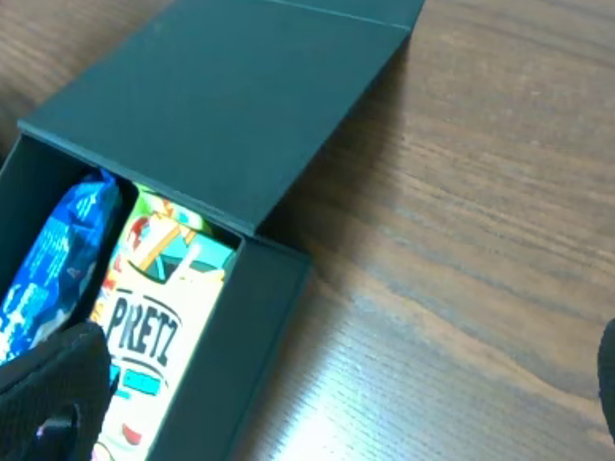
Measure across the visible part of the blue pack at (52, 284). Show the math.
True size ≈ 4.3 cm
Edges: (21, 267), (78, 299)
Size in pixels = √((78 − 21)² + (299 − 267)²) = 65 px
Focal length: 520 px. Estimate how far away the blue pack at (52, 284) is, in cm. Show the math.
Distance from the camera = focal length × true size / size in pixels = 520 × 4.3 / 65 = 34.4 cm
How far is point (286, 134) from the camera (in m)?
0.30
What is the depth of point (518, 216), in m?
0.29
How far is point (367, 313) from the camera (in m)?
0.31
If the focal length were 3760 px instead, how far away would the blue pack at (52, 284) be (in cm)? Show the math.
Distance from the camera = focal length × true size / size in pixels = 3760 × 4.3 / 65 = 248.7 cm
